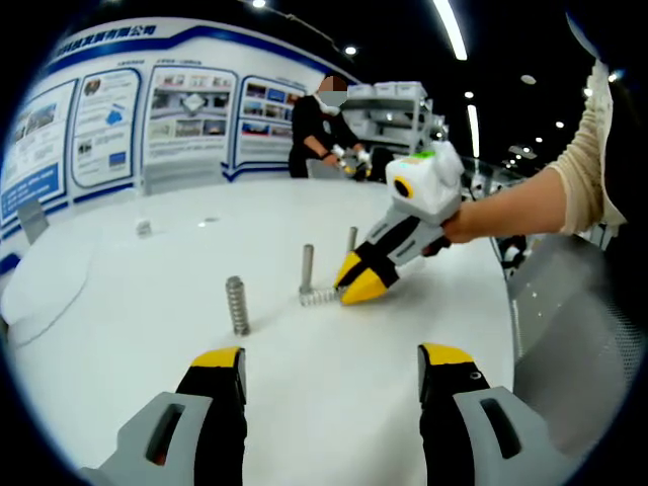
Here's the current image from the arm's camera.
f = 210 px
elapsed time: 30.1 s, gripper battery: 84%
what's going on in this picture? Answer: a hand-held gripper with yellow and black tips is working with a metal spring near some upright pins on a white table, with another person standing in the background.
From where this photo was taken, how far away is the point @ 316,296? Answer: roughly 238 millimetres
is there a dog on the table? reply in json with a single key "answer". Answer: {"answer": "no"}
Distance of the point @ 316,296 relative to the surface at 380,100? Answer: roughly 2829 millimetres
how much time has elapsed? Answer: 30.1 s
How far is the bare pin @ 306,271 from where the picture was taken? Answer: roughly 236 millimetres
